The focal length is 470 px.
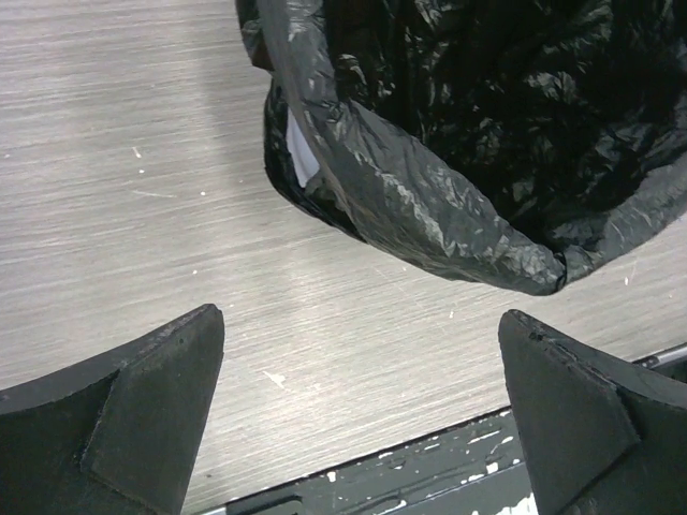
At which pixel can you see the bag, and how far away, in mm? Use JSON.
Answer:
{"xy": [471, 140], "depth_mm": 407}

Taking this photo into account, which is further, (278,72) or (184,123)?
(184,123)

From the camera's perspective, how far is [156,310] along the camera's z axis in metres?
0.43

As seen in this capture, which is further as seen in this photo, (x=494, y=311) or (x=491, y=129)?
(x=494, y=311)

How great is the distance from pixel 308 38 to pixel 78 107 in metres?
0.33

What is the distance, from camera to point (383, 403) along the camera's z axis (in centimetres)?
47.2

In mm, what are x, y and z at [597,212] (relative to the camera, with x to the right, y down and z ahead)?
(124, -22, 219)

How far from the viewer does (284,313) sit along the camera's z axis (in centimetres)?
45.3

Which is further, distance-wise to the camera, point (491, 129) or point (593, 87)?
point (491, 129)

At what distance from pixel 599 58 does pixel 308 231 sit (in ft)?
0.92

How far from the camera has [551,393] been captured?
0.10m

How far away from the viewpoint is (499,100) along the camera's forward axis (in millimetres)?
380

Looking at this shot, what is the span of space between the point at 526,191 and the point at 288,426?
12.09 inches

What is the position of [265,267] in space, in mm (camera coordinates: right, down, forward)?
(-74, 10, 451)

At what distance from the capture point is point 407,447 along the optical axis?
0.47m

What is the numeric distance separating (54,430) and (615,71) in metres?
0.36

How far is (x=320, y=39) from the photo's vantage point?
0.606 feet

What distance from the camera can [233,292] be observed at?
0.44 m
